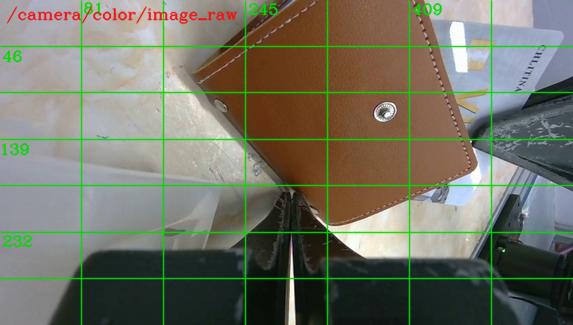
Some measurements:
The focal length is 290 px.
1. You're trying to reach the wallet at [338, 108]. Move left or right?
The wallet at [338, 108] lies to the gripper's right.
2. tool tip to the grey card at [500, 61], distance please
The grey card at [500, 61] is located 0.106 m from the end effector's fingertips.
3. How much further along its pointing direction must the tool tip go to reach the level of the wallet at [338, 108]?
In the pointing direction, the distance still to close between the jaws and the wallet at [338, 108] is 0.008 m.
